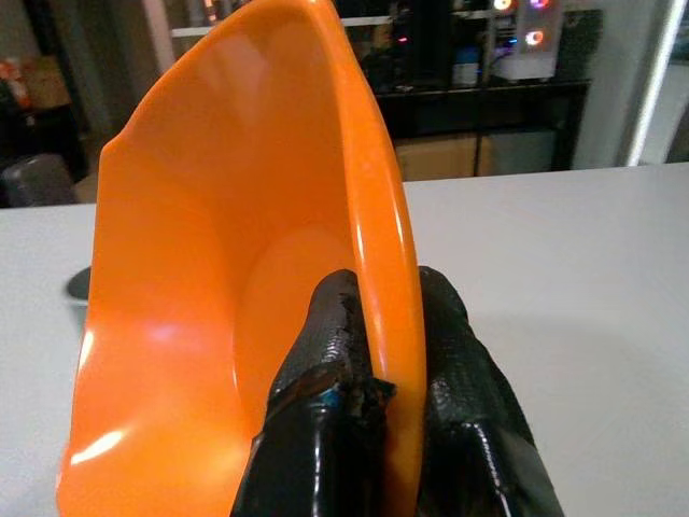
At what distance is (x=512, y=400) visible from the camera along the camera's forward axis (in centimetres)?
6.1

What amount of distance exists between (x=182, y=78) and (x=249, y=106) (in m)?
0.03

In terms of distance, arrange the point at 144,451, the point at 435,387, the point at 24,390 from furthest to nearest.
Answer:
the point at 24,390 > the point at 144,451 > the point at 435,387

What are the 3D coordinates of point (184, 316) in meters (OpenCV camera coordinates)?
(-0.075, 0.029, 0.204)

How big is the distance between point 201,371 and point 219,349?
0.040 feet

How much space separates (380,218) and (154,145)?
15.1cm

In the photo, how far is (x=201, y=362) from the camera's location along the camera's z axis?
0.20m

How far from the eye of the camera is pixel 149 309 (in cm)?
20.3

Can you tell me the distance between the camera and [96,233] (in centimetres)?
19.7

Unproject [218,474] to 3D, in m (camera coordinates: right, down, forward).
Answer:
(-0.052, 0.091, 0.178)

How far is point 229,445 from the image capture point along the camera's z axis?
18.6 cm

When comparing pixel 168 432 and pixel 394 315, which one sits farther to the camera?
pixel 168 432

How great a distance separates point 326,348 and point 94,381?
180mm

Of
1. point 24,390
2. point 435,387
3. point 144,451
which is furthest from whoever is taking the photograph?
point 24,390

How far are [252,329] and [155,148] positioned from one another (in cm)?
8.8

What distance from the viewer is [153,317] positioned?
20.3cm

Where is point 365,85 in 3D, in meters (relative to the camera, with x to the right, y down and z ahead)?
(0.004, -0.029, 0.074)

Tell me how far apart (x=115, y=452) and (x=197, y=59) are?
0.16 m

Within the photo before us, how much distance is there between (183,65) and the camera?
149 millimetres

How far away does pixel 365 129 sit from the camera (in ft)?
0.23

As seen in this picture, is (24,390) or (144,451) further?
(24,390)

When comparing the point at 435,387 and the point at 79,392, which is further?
the point at 79,392

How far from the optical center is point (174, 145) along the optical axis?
0.18 m
